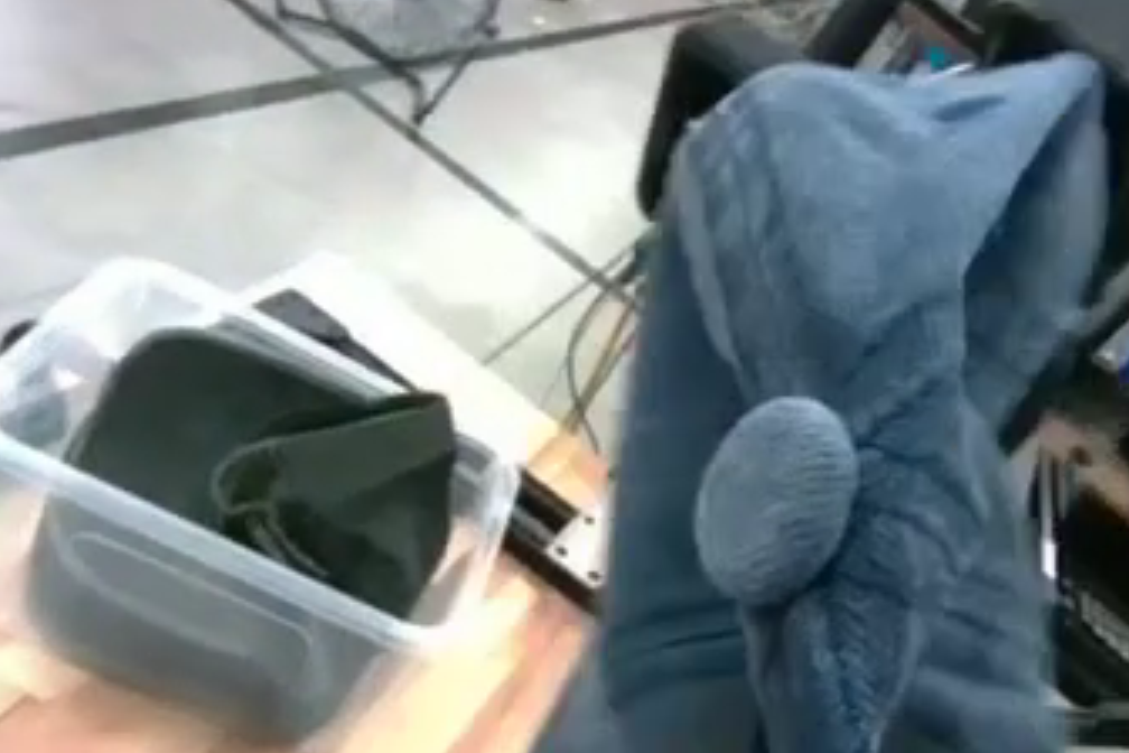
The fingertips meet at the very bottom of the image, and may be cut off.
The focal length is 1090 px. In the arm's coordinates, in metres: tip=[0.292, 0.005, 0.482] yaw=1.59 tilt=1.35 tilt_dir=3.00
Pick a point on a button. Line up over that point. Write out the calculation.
Button: pixel (777, 502)
Going straight down, the gripper lands at: (798, 731)
Error right in the picture ≈ -0.017 m
Error up in the picture ≈ 0.003 m
Picture right, in the arm's axes = (cos(yaw), sin(yaw)) = (cos(1.59), sin(1.59)) = (-0.019, 1.000)
Picture up, in the arm's axes = (-sin(yaw), cos(yaw)) = (-1.000, -0.019)
Move = error right · picture right + error up · picture up = -0.017 · (-0.019, 1.000) + 0.003 · (-1.000, -0.019) = (-0.003, -0.017) m
New position = tip + move = (0.292, 0.005) + (-0.003, -0.017) = (0.289, -0.012) m
Length of the move = √((-0.003)² + (-0.017)²) = 0.017 m
Lined up already (within 0.02 m)? 0.017 < 0.02, so yes
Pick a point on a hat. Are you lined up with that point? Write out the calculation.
Hat: pixel (875, 331)
Going straight down, the gripper lands at: (798, 731)
Error right in the picture ≈ -0.013 m (measured parallel to the ground, though from here the point appears right of the landing spot)
Error up in the picture ≈ 0.022 m
Picture right, in the arm's axes = (cos(yaw), sin(yaw)) = (cos(1.59), sin(1.59)) = (-0.019, 1.000)
Picture up, in the arm's axes = (-sin(yaw), cos(yaw)) = (-1.000, -0.019)
Move = error right · picture right + error up · picture up = -0.013 · (-0.019, 1.000) + 0.022 · (-1.000, -0.019) = (-0.022, -0.013) m
New position = tip + move = (0.292, 0.005) + (-0.022, -0.013) = (0.270, -0.008) m
Length of the move = √((-0.022)² + (-0.013)²) = 0.026 m
Lined up (within 0.02 m)? 0.026 ≥ 0.02, so no
